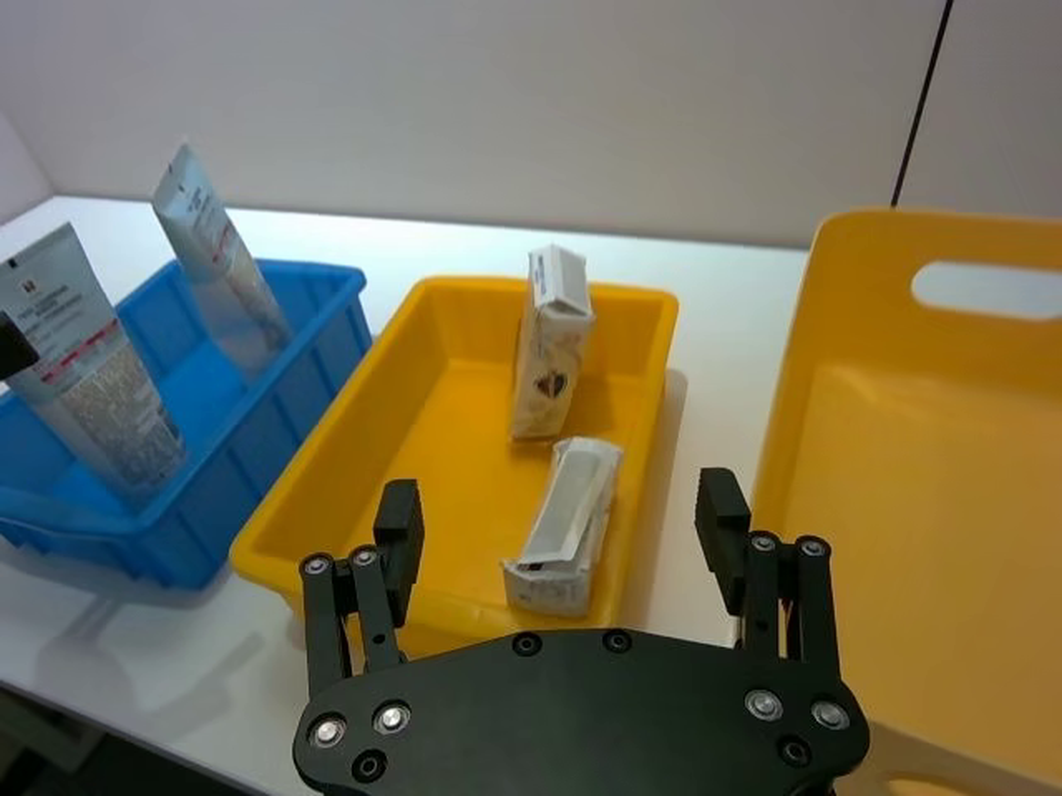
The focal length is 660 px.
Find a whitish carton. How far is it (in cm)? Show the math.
Pixel: (565, 523)
Edge pixels: (539, 612), (582, 436)
Span in the image = sqrt((582 - 539)**2 + (612 - 436)**2) = 181 px
True span ~ 7.4 cm
Distance from the camera = focal length * true span / span in the image = 660 * 7.4 / 181 = 27.0 cm
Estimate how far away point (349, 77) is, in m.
0.579
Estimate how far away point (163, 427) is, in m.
0.382
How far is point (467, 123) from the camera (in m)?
0.577
